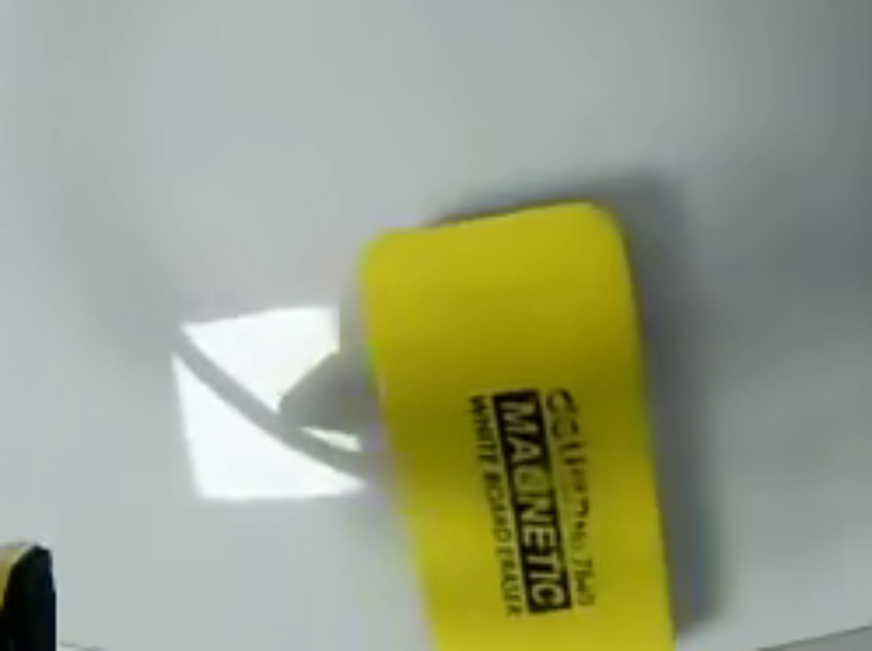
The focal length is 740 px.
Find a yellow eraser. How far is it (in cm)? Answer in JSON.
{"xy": [502, 316], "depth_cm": 13.1}
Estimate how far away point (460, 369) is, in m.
0.132
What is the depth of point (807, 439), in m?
0.148
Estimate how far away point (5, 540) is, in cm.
18.0
